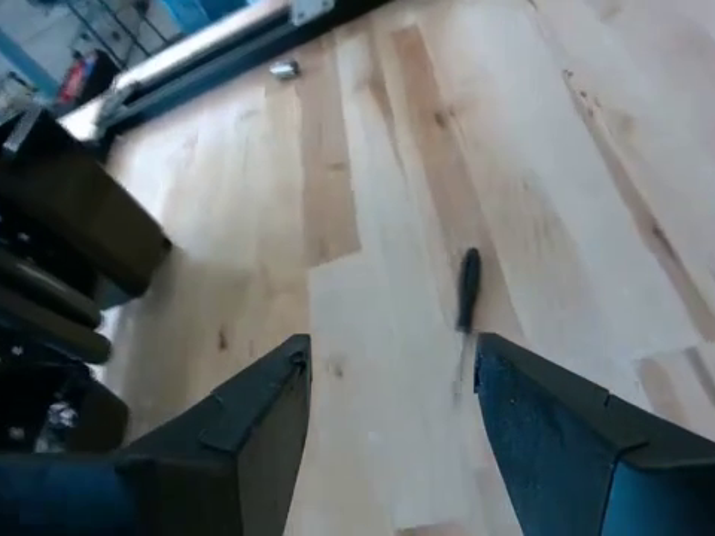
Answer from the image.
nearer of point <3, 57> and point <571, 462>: Point <571, 462>.
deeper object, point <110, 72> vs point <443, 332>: Point <110, 72>.
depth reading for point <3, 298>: 23.2 cm.
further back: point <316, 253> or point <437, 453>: Point <316, 253>.
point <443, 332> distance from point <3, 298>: 22.9 cm.
